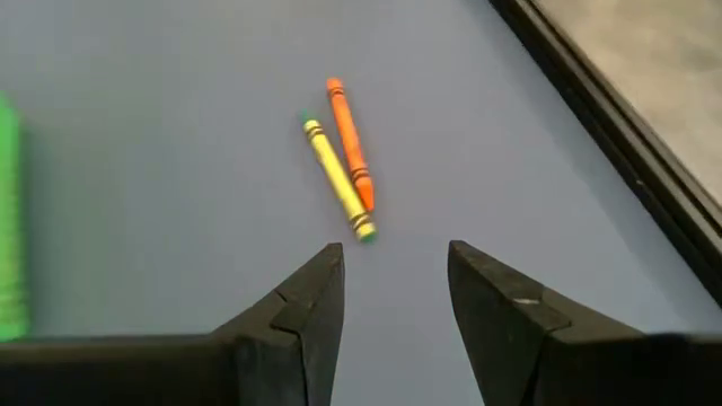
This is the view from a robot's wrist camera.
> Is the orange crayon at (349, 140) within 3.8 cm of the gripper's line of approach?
yes
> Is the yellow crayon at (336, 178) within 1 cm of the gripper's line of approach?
no
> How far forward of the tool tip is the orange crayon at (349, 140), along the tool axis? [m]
~0.111 m
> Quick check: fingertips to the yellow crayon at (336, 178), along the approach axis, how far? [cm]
~9.3 cm
